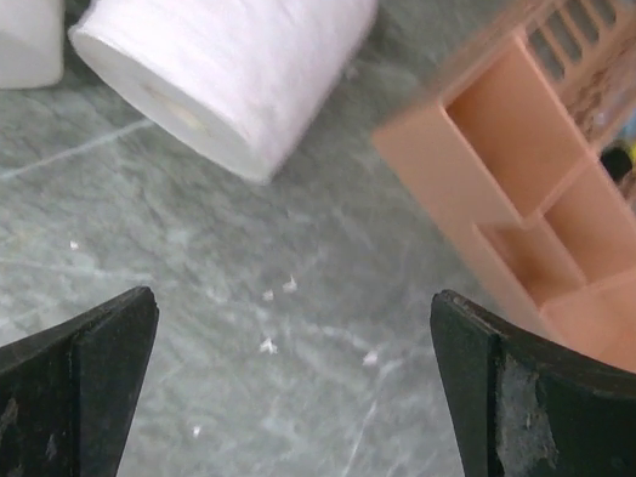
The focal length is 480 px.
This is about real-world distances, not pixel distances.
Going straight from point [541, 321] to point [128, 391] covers 285 millimetres.
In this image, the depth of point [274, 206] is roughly 305 millimetres.
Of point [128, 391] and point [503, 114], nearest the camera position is point [128, 391].
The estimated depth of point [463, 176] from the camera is 268 millimetres.
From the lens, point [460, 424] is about 123 millimetres away.
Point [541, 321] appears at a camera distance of 324 millimetres.
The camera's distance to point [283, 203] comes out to 307 millimetres.
